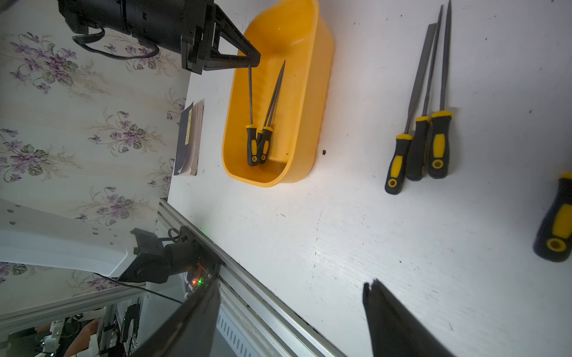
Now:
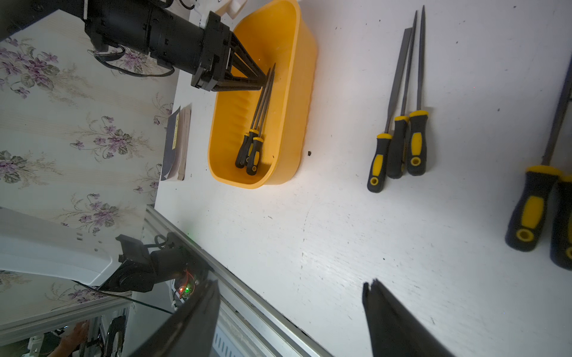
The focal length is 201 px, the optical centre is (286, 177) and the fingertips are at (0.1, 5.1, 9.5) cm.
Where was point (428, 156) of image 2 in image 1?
[451, 159]
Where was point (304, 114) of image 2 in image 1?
[319, 113]
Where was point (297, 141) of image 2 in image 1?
[312, 140]
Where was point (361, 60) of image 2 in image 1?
[380, 57]
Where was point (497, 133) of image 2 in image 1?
[528, 136]
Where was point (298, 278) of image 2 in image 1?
[311, 277]
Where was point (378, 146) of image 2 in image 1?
[397, 147]
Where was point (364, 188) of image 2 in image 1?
[381, 190]
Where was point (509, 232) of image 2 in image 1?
[538, 241]
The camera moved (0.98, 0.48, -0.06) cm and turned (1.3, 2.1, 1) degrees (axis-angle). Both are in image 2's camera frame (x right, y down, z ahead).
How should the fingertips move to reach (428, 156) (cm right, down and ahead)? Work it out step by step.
In image 1: (451, 159)
Lens distortion: small
Without the rotation = (451, 159) rotated by (-1.3, -2.1, -1) degrees = (438, 161)
Parallax in x = 438 - 428 = 10 px
Pixels from centre = 438 - 286 = 152 px
Depth = (focal length * move right - pixels from centre * move ahead) / parallax = (201 * 0.98 - 152 * (-0.06)) / 10 = (196.98 - (-9.12)) / 10 = 206.1 / 10 = 20.6 cm
Right of the camera ~ 14.6 cm
Down from the camera ~ -2.0 cm
From the fingertips = (right, down, depth) - fingertips = (14.6, -2.0, 20.6) - (0.1, 5.1, 9.5) = (14.5, -7.1, 11.1) cm
Would closing now pinch that exact spot? no
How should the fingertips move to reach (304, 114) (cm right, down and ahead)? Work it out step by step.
In image 1: (319, 113)
Lens distortion: small
Without the rotation = (319, 113) rotated by (-1.3, -2.1, -1) degrees = (310, 118)
Parallax in x = 310 - 304 = 6 px, too small to triangulate
Depth ~ 28.2 cm
Right of the camera ~ 2.6 cm
Down from the camera ~ -8.2 cm
From the fingertips = (right, down, depth) - fingertips = (2.6, -8.2, 28.2) - (0.1, 5.1, 9.5) = (2.5, -13.3, 18.7) cm
Would closing now pinch that exact spot? no
